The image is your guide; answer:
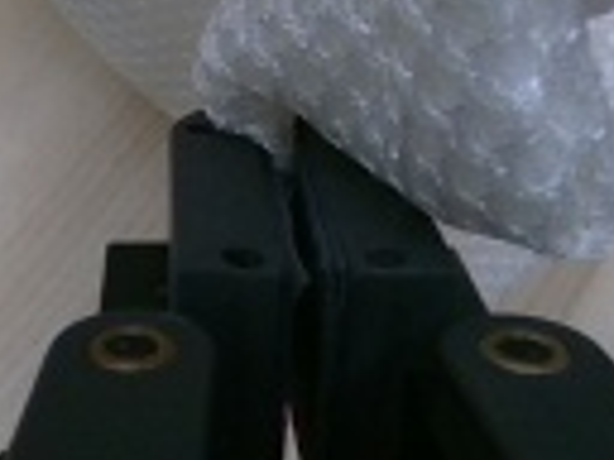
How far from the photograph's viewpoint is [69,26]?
184 mm

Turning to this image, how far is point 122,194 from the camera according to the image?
17.6cm

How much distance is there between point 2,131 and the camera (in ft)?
0.584

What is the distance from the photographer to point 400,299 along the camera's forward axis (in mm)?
81

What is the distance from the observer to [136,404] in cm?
6.7

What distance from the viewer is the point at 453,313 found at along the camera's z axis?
8.1cm

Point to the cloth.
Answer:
[434, 98]

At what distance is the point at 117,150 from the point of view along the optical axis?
178 millimetres
